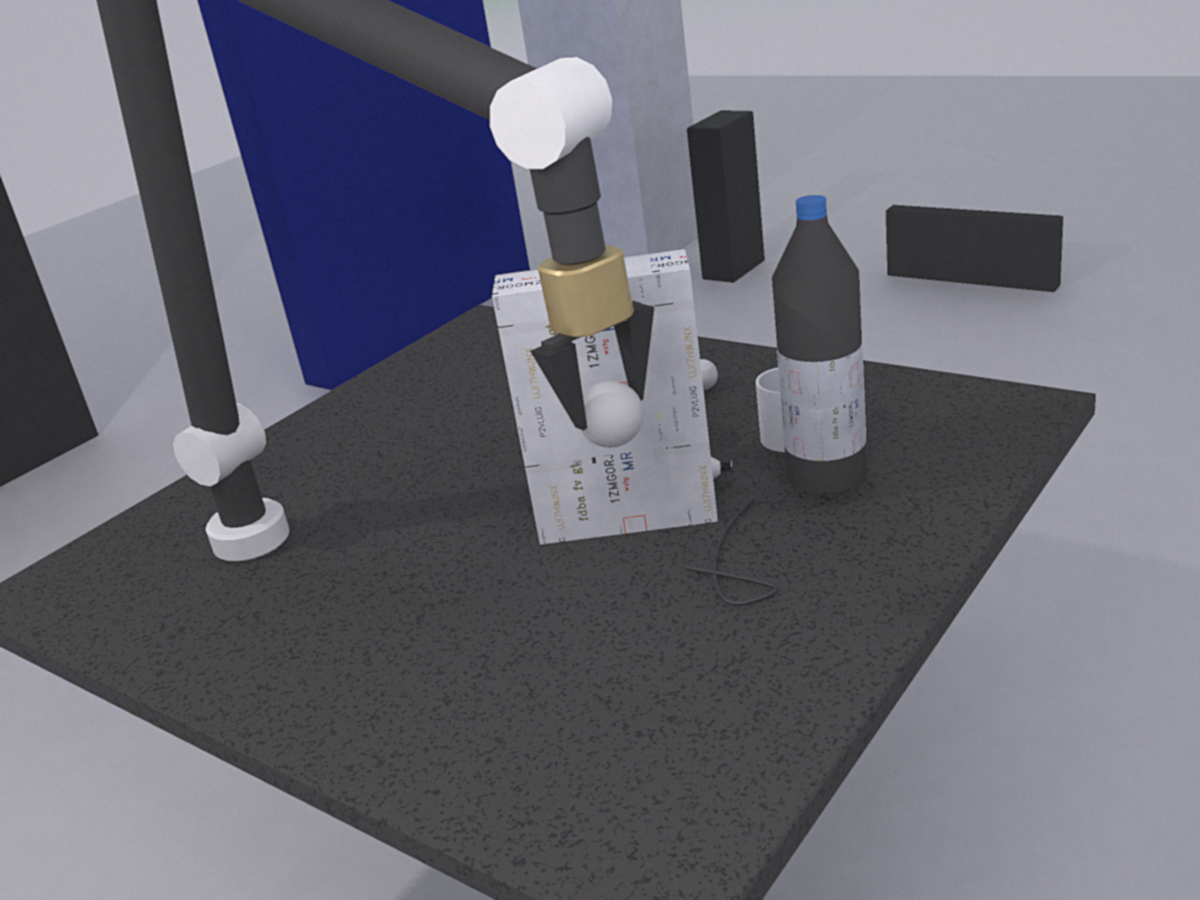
How far away does the box at (666,440) sit from the point where this was shot?
1.23 m
What's the as-the-crow-flies distance from the bottle at (820,355) to pixel (257,421)?
0.61 m
Does the bottle at (820,355) sit beyond the 3 m mark from the camera? (yes/no)
no
the depth at the ball at (612,414)?
1.00 m
In this picture, how far from the camera is pixel (1014,556)?
2.21 m
Estimate depth: pixel (699,327).
3.35 m
What is the depth value of pixel (625,19)?
3.49 m
Taking depth into account, what's the distance between the box at (666,440) and the ball at (612,414)?
0.24 m
